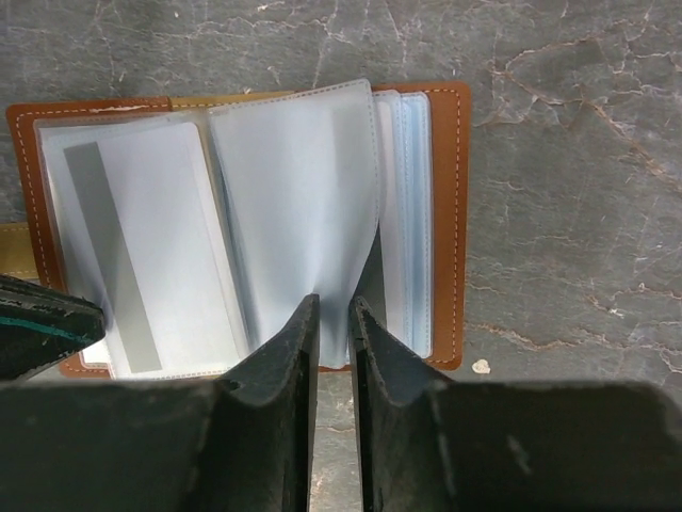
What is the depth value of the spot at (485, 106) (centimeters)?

14.5 centimeters or so.

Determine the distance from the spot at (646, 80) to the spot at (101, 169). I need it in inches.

Close to 7.5 inches.

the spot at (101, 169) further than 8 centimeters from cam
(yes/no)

yes

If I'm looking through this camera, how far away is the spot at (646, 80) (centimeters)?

Approximately 14.3 centimeters.

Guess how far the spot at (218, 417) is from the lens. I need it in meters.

I'd estimate 0.036 meters.

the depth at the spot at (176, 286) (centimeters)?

Somewhere near 15.1 centimeters.

